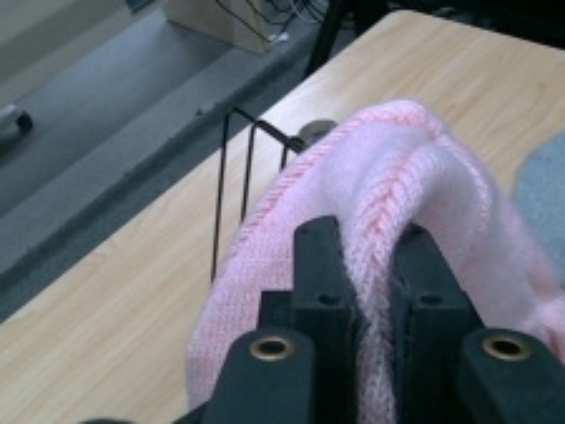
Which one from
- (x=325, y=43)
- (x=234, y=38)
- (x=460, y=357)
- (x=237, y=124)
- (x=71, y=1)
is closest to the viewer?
(x=460, y=357)

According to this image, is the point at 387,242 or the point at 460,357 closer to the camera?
the point at 460,357

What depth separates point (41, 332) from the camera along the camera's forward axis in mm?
508

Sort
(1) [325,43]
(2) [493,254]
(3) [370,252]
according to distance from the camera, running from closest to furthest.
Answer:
(3) [370,252] → (2) [493,254] → (1) [325,43]

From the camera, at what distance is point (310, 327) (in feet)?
0.25

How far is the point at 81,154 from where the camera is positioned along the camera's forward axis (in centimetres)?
169.6

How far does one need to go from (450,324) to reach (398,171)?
0.111ft

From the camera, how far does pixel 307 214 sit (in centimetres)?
13.6

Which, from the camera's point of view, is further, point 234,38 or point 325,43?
point 234,38

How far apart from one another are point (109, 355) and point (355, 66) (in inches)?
17.08

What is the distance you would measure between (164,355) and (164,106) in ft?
4.62

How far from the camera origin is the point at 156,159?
5.222 ft

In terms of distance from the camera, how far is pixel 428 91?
606 mm

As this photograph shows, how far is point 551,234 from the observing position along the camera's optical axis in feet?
1.45

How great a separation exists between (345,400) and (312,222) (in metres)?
0.04

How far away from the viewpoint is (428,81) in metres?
0.62

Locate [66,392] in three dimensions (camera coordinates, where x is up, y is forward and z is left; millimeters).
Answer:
(-153, 457, 181)

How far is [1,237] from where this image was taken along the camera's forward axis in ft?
5.02

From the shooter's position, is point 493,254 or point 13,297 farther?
point 13,297

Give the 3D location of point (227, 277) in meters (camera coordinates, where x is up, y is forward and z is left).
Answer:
(-0.018, 0.153, 0.015)

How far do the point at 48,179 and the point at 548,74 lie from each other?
4.779 feet

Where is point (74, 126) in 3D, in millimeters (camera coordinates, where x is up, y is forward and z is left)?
(277, 1802, 677)

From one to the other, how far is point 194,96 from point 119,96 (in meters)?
0.29
